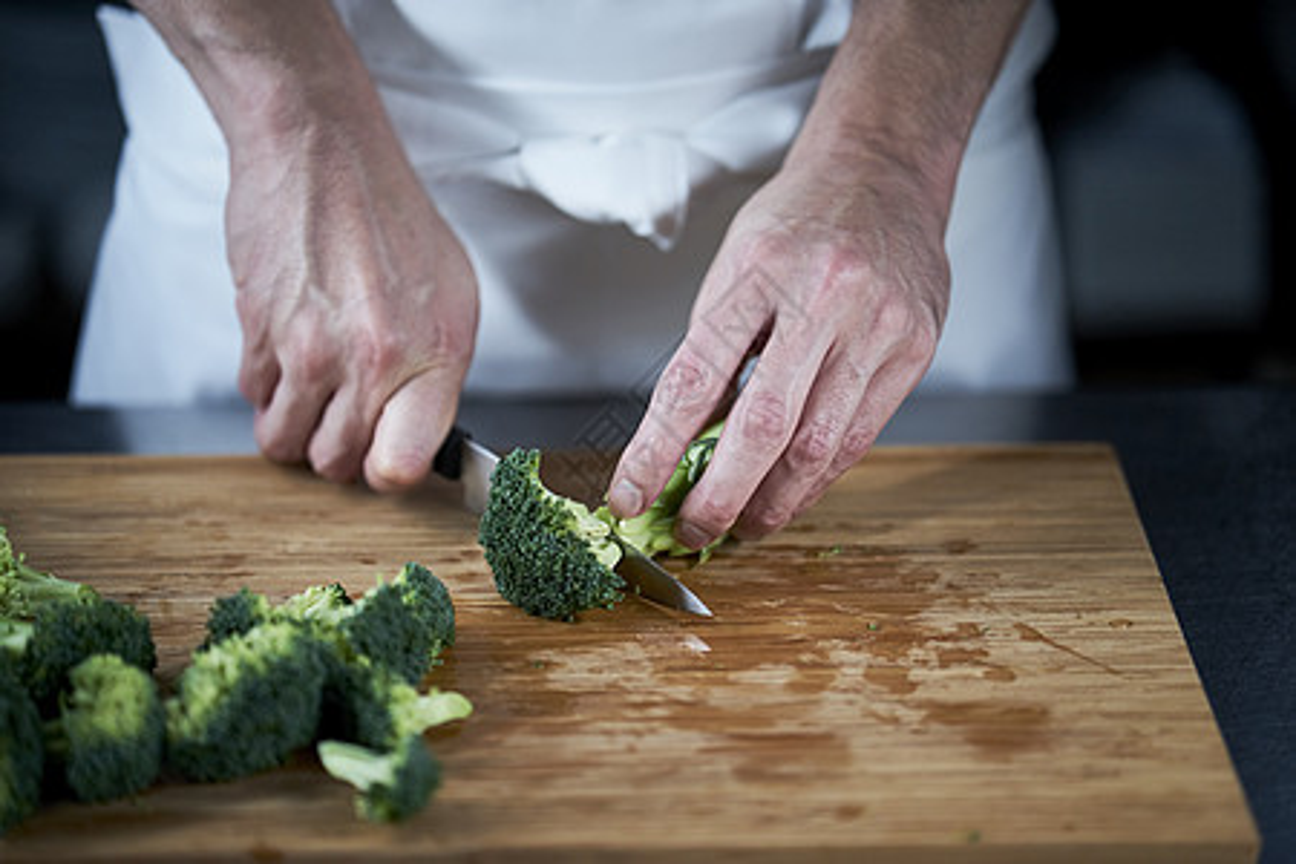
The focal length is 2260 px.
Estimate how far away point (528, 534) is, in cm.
73.7
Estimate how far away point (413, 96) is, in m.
0.92
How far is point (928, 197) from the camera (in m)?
0.83
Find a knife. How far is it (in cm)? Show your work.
Position in the image: (632, 560)
Endpoints: (439, 450), (709, 614)
Apparent size = sqrt((709 - 439)^2 + (614 - 450)^2) = 316 px
True size ≈ 11.5 cm
Distance = focal length * true size / apparent size = 2260 * 11.5 / 316 = 82.2 cm
